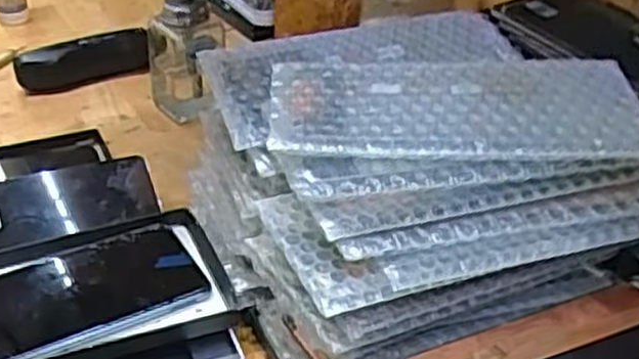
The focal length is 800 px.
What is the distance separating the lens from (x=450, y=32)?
494mm

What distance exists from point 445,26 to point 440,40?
0.074ft

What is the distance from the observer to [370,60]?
459 mm

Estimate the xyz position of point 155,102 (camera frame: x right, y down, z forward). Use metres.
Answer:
(-0.145, -0.068, 0.705)

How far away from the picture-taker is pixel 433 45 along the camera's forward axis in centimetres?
47.8

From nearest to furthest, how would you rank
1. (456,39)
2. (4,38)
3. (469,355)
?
1. (469,355)
2. (456,39)
3. (4,38)

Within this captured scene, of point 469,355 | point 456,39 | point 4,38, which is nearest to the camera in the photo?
point 469,355

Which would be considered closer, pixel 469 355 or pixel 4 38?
pixel 469 355

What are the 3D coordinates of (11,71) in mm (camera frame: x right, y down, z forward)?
(-291, -105, 741)

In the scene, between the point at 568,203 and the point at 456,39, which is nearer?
the point at 568,203

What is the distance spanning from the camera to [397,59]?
46.1 cm

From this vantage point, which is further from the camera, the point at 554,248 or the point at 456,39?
the point at 456,39

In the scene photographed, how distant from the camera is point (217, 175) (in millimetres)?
513

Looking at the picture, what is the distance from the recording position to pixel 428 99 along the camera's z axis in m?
0.414

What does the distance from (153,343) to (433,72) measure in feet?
0.691

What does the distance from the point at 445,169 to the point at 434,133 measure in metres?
0.018

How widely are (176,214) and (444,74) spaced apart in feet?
0.650

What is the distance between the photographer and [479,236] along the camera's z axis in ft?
1.274

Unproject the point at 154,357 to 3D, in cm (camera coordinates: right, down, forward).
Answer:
(-9.5, 10.3, 45.3)

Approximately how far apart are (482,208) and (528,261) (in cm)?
3.3

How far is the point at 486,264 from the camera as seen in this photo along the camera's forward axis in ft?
1.270

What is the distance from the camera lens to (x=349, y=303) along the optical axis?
0.374 meters

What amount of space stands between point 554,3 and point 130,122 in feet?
1.111
